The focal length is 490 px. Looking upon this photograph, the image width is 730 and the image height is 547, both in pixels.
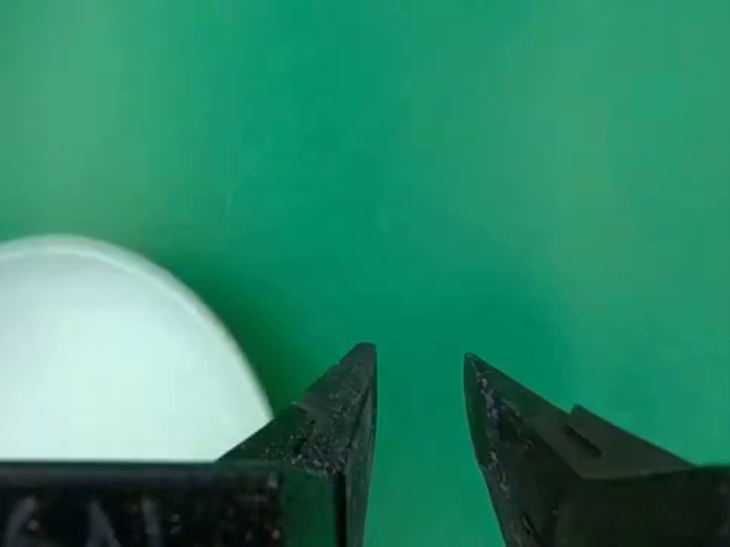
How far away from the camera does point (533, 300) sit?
0.171 meters

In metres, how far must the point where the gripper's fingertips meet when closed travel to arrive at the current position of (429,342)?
0.072

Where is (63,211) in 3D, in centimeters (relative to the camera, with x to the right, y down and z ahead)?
(-14.0, -2.8, 22.7)

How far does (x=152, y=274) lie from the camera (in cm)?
19.6

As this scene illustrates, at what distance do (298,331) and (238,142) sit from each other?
3.28 inches

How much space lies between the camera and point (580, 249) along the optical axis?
0.554 ft

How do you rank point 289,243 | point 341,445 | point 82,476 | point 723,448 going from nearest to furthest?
point 82,476
point 341,445
point 723,448
point 289,243

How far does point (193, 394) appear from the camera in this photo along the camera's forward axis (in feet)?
0.661

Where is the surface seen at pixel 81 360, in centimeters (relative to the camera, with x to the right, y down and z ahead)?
(-12.6, 3.9, 21.7)

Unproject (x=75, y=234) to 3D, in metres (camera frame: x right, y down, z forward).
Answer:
(-0.133, -0.018, 0.225)

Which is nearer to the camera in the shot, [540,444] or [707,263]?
[540,444]

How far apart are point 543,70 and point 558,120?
0.020 metres

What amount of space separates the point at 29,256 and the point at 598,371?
0.737 ft

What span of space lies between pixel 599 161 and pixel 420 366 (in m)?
0.095

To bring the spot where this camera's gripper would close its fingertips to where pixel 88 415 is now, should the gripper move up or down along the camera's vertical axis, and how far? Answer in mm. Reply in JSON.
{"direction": "down", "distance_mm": 43}

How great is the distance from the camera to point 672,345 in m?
0.159

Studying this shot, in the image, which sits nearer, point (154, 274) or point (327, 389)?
point (327, 389)

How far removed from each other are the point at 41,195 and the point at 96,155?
0.034 meters

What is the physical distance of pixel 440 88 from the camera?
0.609ft

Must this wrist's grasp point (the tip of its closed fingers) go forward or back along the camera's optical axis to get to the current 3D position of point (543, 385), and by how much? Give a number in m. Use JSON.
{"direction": "forward", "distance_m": 0.059}

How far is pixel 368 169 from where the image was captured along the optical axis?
19.0 centimetres

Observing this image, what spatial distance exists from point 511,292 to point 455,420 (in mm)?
49

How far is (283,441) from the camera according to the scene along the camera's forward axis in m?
0.064

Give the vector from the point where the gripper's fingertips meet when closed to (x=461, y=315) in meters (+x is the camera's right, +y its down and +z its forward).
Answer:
(0.024, -0.004, 0.068)

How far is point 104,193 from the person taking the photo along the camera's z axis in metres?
0.222

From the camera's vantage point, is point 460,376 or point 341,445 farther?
point 460,376

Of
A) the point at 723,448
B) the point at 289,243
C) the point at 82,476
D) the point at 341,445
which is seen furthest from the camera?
the point at 289,243
